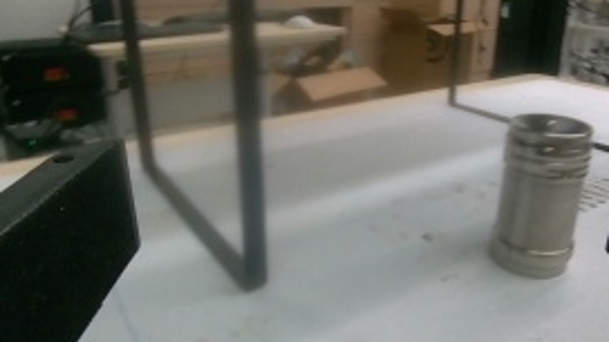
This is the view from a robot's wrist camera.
How much length does the canister have? Use cm. Digits only.
8.4
